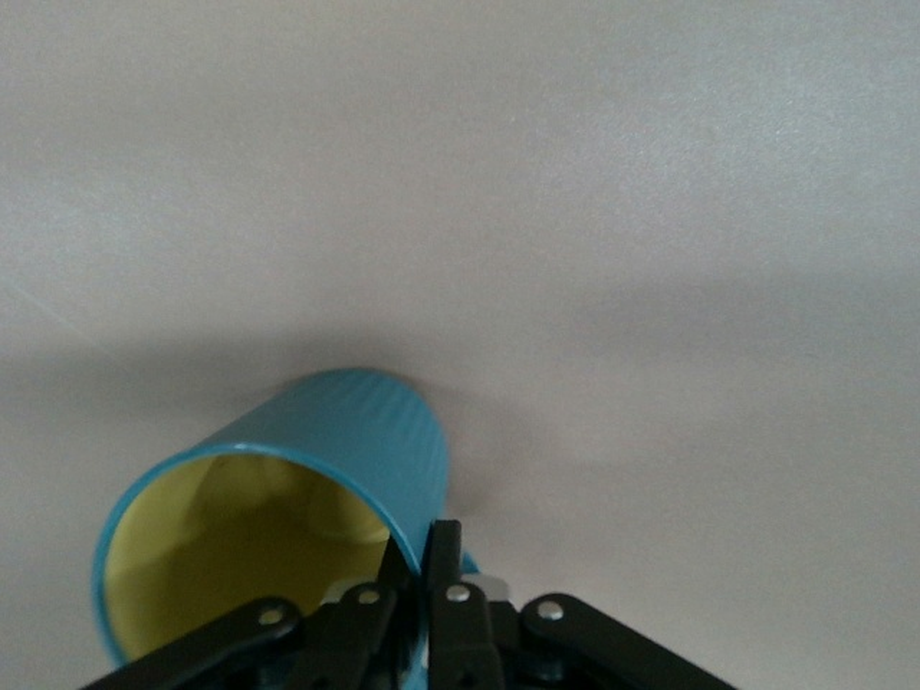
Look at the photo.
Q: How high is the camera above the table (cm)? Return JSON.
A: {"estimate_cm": 21.6}
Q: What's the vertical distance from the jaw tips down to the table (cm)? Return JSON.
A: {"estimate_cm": 6.6}
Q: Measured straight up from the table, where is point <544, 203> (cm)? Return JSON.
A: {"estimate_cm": 0.0}
